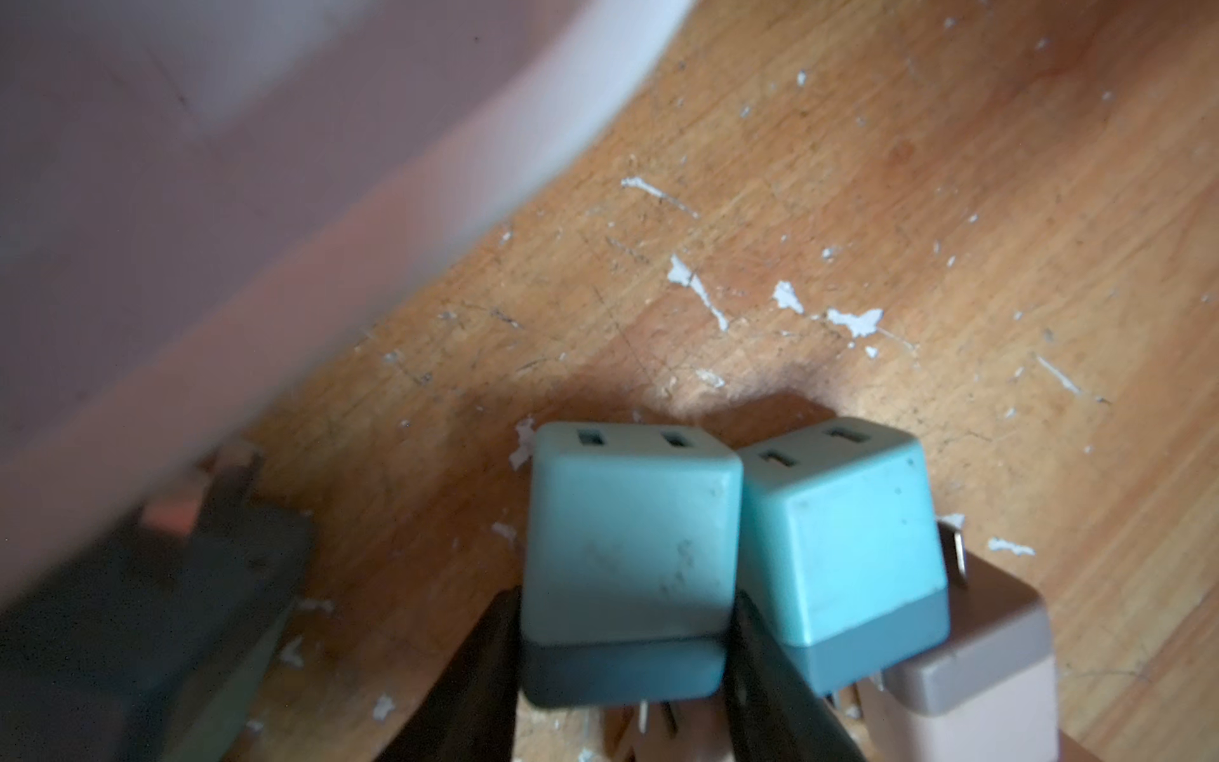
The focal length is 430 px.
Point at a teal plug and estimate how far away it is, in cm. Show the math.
Location: (628, 594)
Endpoints: (525, 561), (735, 573)
Apparent size = √((735 - 525)² + (573 - 561)²) = 210 px
Actual size ≈ 3.9 cm
Depth = focal length · actual size / apparent size = 430 · 3.9 / 210 = 8.0 cm
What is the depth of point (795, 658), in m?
0.086
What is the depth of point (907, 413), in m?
0.118
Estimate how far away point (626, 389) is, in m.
0.100
